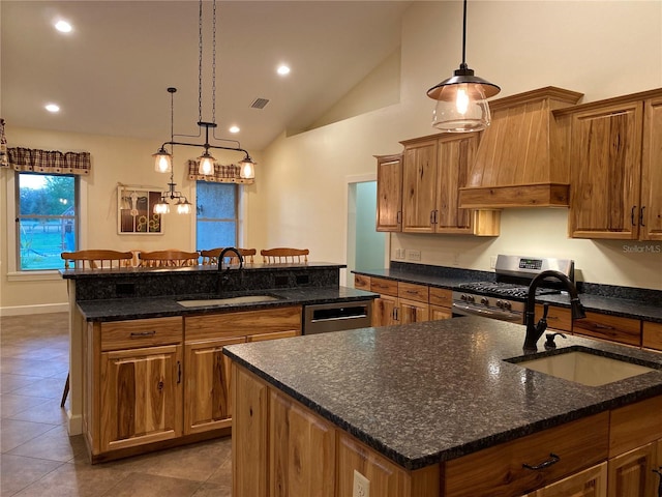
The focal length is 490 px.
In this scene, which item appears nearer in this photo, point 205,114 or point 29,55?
point 29,55

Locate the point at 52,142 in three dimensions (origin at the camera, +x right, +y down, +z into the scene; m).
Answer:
(-4.02, -1.53, 7.02)

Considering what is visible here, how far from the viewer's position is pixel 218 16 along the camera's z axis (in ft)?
16.4

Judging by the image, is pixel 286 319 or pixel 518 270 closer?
pixel 286 319

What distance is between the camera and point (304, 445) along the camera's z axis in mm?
1420

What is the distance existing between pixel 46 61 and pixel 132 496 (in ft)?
16.2

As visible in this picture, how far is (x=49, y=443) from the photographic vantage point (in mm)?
3002

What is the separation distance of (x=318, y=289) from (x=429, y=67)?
2.83m

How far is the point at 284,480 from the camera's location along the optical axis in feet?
5.04

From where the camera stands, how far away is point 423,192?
15.7 feet

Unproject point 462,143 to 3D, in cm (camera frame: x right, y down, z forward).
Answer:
(118, -94, 436)

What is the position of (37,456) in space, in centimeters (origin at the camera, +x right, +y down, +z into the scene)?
(-171, 121, 284)

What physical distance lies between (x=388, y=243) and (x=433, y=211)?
111 centimetres

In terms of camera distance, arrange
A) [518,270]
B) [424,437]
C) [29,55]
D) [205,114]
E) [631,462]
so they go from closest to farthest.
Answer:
[424,437] < [631,462] < [518,270] < [29,55] < [205,114]

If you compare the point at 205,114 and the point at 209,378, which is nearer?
the point at 209,378

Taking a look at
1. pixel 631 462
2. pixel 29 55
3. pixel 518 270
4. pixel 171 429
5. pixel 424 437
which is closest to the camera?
pixel 424 437

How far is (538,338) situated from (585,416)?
613 millimetres

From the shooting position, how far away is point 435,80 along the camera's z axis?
501 centimetres

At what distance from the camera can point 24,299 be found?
22.9 ft

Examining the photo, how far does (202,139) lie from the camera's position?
7691 millimetres

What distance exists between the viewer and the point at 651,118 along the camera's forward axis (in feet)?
9.80

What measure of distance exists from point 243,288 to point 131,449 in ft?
4.21

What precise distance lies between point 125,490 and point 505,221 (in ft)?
11.5
